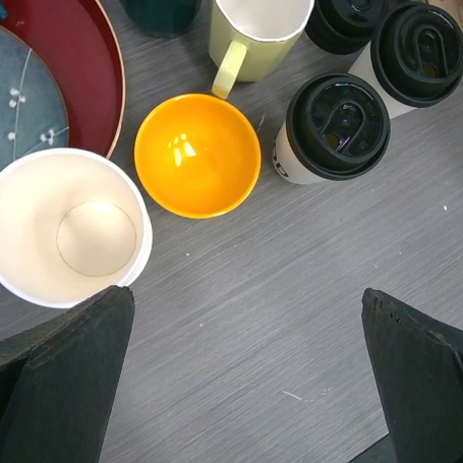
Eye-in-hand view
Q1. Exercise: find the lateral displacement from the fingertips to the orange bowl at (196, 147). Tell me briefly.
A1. Roughly 52 mm left for the orange bowl.

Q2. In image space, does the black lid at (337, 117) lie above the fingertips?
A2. Yes.

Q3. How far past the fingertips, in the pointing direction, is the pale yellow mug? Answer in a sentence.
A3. That'd be 251 mm.

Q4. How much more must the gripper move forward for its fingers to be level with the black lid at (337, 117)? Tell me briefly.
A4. Roughly 199 mm.

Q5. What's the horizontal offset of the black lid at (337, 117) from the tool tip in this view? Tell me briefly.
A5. Probably 70 mm right.

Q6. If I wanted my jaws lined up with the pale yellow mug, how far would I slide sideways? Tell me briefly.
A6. 4 mm right.

